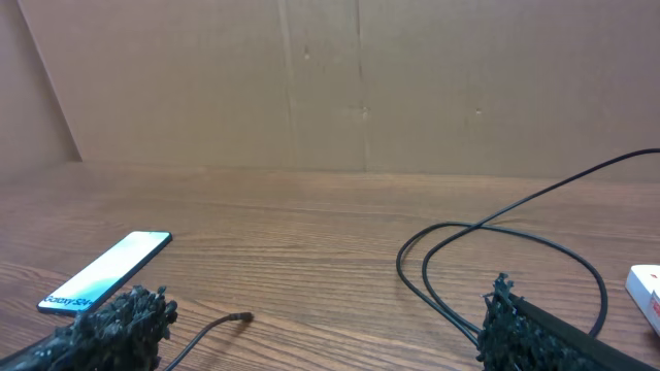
[request] Find: distance between gripper tips and the phone at (78, 297).
[A] 23.1cm [B] 42.9cm
[reply] B
